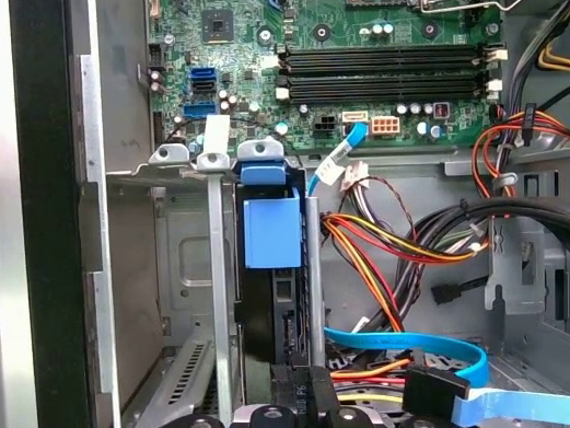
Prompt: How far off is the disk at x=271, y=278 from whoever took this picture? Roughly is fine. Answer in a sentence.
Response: The distance between the camera and the disk at x=271, y=278 comes out to 17 centimetres.

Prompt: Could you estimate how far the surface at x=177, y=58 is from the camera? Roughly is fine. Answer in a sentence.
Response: The depth of the surface at x=177, y=58 is 30 centimetres.

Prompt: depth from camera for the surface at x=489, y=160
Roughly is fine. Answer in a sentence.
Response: The distance between the camera and the surface at x=489, y=160 comes out to 31 centimetres.

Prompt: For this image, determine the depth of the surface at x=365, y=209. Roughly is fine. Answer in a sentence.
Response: The scene depth at the surface at x=365, y=209 is 29 centimetres.

